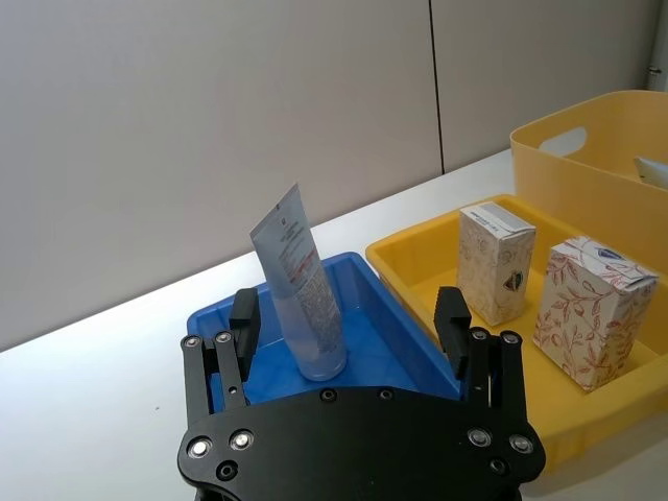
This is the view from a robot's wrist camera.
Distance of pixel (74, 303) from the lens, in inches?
About 20.5 in from the camera.
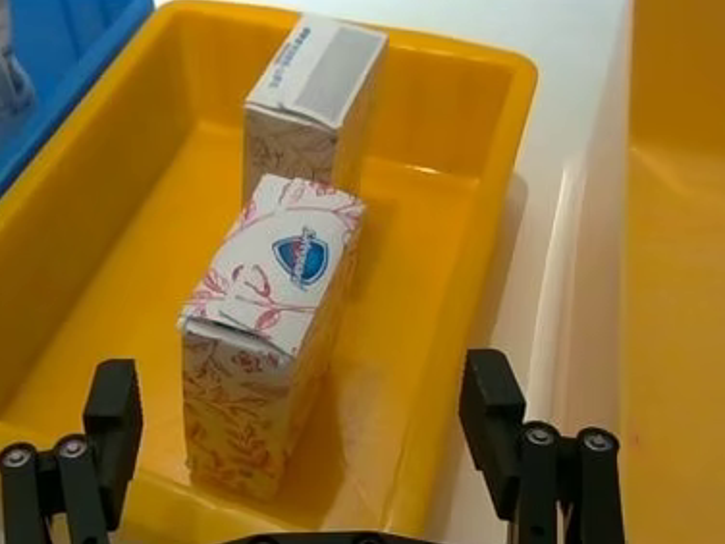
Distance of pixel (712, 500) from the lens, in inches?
About 11.5 in from the camera.
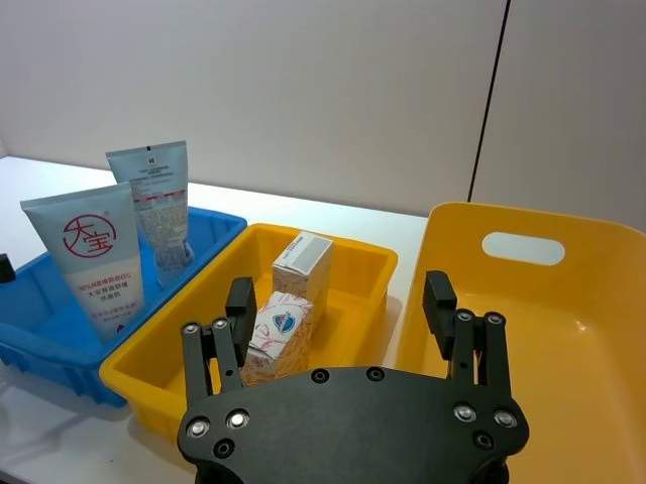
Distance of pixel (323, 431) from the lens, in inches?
About 4.1 in from the camera.
